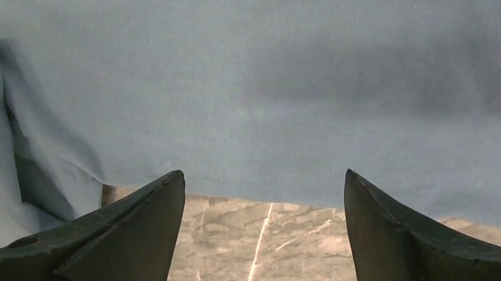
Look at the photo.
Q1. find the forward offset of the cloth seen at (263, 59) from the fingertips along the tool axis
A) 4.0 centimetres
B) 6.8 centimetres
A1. B) 6.8 centimetres

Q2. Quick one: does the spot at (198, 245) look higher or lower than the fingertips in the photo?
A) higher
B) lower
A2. B) lower

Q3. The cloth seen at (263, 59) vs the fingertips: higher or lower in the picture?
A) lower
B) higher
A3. B) higher

